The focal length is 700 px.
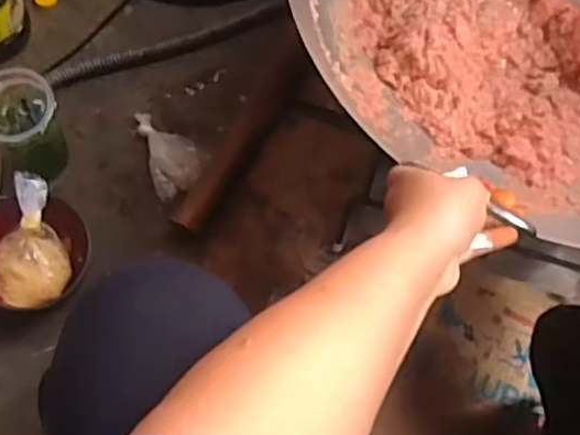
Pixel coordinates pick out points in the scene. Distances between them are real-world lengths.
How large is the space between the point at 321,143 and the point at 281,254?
157 millimetres

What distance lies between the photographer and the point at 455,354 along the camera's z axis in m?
0.859

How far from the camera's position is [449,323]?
0.873 metres

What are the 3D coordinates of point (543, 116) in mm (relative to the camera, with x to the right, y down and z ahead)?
(263, -105, 758)

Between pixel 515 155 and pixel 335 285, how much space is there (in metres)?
0.434

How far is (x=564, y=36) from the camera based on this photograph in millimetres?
769

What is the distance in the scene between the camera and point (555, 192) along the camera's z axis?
72.3 centimetres

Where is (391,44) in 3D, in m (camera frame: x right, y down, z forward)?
(0.105, -0.183, 0.757)

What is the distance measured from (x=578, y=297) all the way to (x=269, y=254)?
14.97 inches

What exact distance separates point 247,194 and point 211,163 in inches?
2.41

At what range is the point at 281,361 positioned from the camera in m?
0.320

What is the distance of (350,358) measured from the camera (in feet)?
1.138

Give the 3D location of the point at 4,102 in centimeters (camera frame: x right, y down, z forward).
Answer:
(-33.5, -13.3, 79.9)

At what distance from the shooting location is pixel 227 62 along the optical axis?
3.181 feet

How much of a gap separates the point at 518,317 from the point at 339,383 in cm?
60.5

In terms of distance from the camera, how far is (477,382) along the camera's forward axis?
2.808 feet

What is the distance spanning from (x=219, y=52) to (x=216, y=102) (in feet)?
0.262

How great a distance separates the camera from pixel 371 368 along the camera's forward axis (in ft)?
1.177
